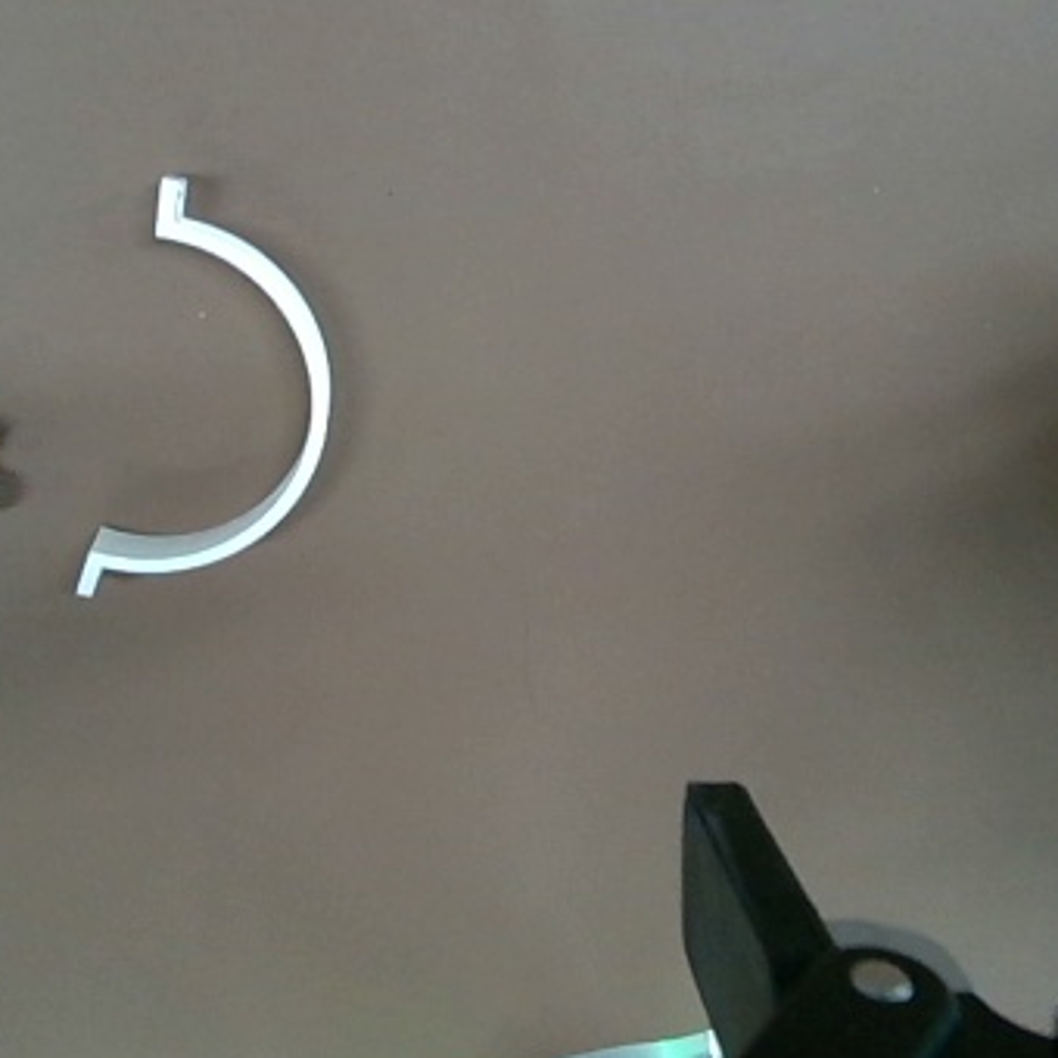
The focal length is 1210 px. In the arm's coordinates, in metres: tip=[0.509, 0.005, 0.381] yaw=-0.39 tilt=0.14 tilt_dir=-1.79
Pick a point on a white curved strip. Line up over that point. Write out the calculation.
White curved strip: pixel (122, 549)
Going straight down, the gripper lands at: (368, 305)
Error right in the picture ≈ -0.115 m
Error up in the picture ≈ -0.109 m
Picture right, in the arm's axes = (cos(yaw), sin(yaw)) = (cos(-0.39), sin(-0.39)) = (0.925, -0.380)
Picture up, in the arm's axes = (-sin(yaw), cos(yaw)) = (0.380, 0.925)
Move = error right · picture right + error up · picture up = -0.115 · (0.925, -0.380) + (-0.109) · (0.380, 0.925) = (-0.148, -0.057) m
Target = tip + move = (0.509, 0.005) + (-0.148, -0.057) = (0.361, -0.052) m
Distance to move = √((-0.148)² + (-0.057)²) = 0.159 m
Already lined up (within 0.02 m)? 0.159 ≥ 0.02, so no
